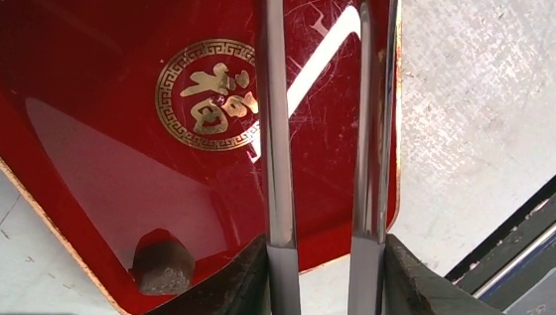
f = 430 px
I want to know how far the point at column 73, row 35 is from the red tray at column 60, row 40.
0.2 inches
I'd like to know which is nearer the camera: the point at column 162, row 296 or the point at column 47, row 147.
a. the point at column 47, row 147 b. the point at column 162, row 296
a.
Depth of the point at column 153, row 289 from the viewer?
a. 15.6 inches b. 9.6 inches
b.
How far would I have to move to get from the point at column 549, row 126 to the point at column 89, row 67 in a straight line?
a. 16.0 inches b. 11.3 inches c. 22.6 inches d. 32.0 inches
b.
